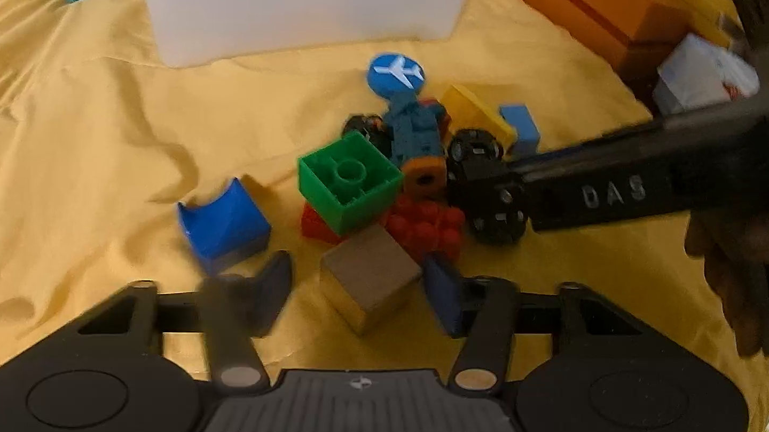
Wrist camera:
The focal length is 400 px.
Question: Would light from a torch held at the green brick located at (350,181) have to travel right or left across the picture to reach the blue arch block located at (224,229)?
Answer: left

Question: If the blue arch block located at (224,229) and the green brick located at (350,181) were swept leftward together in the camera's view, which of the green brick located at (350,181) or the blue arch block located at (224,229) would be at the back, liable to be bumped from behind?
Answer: the green brick

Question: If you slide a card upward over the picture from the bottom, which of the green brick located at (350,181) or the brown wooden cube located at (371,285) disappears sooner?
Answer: the brown wooden cube

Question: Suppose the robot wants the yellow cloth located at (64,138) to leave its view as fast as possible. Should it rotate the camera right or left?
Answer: right

